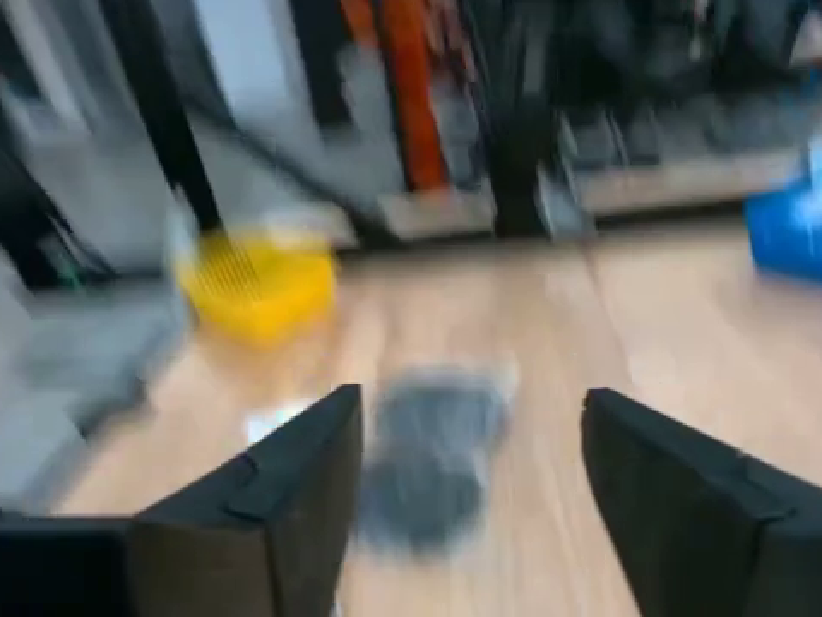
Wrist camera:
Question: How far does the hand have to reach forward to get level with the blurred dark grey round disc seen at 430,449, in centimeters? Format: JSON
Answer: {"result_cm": 21.9}

